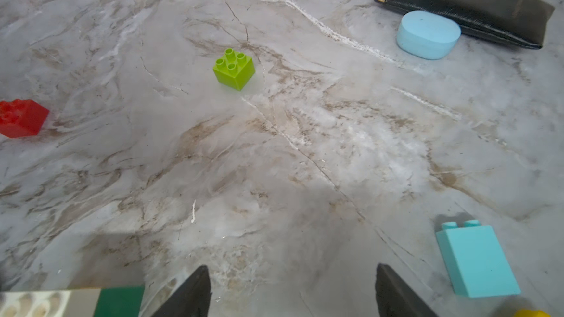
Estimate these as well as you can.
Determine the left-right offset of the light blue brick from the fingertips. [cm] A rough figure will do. 12 cm to the right
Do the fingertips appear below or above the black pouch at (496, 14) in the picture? Below
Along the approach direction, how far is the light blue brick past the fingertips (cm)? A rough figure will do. 4 cm
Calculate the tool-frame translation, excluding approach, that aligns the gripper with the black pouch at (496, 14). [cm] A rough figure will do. 21 cm to the right and 11 cm up
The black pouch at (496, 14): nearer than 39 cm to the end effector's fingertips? Yes
